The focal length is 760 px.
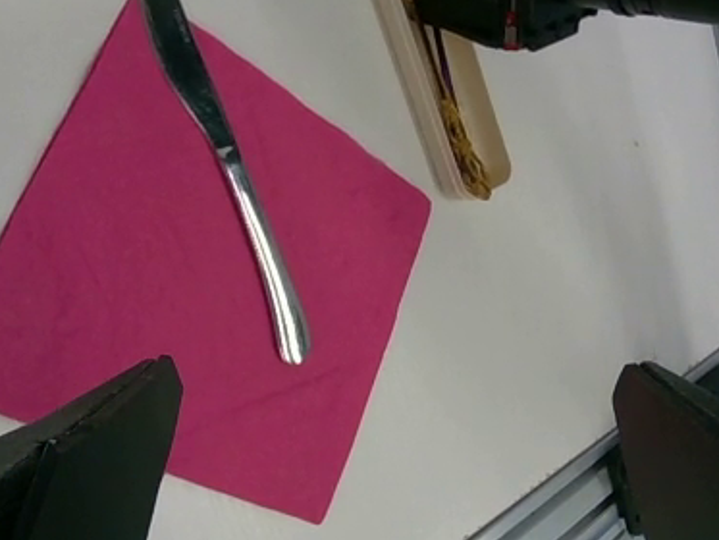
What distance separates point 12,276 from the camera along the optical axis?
318 millimetres

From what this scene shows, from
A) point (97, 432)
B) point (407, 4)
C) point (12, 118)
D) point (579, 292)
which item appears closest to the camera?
point (97, 432)

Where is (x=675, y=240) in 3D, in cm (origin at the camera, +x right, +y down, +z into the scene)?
(27.0, -2.6, 62.7)

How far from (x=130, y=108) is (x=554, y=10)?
21.5 cm

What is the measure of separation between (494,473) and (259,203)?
0.234 m

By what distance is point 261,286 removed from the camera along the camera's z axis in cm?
38.7

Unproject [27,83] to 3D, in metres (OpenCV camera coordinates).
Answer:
(-0.139, -0.078, 0.328)

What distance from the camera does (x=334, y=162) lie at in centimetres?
41.9

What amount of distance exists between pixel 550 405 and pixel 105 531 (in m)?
0.441

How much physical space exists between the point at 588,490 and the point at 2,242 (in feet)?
1.374

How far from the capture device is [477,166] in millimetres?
462

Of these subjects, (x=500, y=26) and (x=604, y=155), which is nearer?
(x=500, y=26)

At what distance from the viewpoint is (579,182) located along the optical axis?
0.552 meters

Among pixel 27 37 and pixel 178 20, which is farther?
pixel 178 20

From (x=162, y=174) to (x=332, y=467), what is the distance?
0.175m

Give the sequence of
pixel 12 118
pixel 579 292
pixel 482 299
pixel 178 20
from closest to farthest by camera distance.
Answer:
pixel 12 118
pixel 178 20
pixel 482 299
pixel 579 292

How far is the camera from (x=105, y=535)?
0.375 feet

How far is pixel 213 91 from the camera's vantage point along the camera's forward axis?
375 mm

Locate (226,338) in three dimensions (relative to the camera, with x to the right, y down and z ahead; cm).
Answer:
(-6.4, 3.3, 37.4)

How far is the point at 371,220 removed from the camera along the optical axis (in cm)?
43.2

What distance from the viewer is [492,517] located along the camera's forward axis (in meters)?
0.477

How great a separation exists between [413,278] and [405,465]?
4.29 inches
